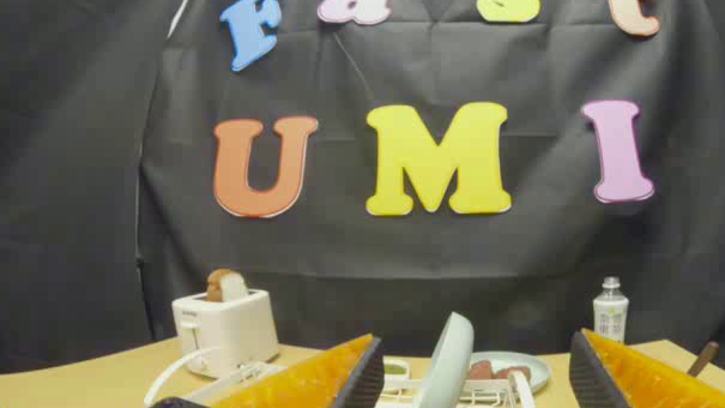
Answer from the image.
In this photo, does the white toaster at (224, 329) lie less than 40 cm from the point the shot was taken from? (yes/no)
no
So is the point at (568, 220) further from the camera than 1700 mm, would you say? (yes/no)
no
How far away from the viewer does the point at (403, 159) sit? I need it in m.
Its depth is about 0.946 m.
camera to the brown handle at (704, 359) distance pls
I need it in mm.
Its depth is about 238 mm.
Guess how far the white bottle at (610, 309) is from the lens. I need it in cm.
It's roughly 49.6 cm from the lens.
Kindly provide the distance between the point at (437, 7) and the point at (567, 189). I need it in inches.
They're about 27.8 in apart.
